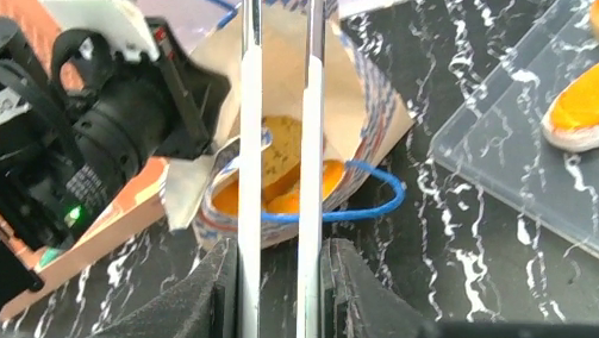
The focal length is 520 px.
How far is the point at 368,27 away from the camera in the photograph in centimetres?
70.9

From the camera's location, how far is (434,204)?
0.533m

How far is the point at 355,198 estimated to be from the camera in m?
0.573

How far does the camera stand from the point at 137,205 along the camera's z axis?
0.659m

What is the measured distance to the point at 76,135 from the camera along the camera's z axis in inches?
11.39

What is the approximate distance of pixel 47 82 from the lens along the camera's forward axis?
0.262 meters

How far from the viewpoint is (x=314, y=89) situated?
14.9 cm

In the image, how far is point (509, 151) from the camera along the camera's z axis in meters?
0.526

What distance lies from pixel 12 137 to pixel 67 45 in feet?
0.247

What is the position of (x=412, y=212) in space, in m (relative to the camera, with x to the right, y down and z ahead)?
(0.119, 0.046, 0.537)

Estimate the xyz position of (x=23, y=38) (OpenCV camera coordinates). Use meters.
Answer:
(-0.131, -0.062, 0.250)

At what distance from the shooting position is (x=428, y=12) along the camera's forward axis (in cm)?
67.9

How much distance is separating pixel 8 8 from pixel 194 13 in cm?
25.3

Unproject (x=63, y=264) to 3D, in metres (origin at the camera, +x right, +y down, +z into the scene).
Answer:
(-0.310, 0.127, 0.681)

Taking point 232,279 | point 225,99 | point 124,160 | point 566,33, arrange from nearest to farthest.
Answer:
point 232,279 < point 124,160 < point 225,99 < point 566,33

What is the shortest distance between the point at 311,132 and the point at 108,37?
213mm

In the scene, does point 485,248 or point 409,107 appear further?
point 409,107

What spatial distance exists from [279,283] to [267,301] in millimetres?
23

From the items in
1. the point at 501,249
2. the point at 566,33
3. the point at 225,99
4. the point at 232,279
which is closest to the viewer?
the point at 232,279

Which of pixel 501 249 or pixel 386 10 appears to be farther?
pixel 386 10

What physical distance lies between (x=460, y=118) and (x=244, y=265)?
495 millimetres

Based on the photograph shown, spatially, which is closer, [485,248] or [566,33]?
[485,248]

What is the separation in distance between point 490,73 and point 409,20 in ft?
0.486
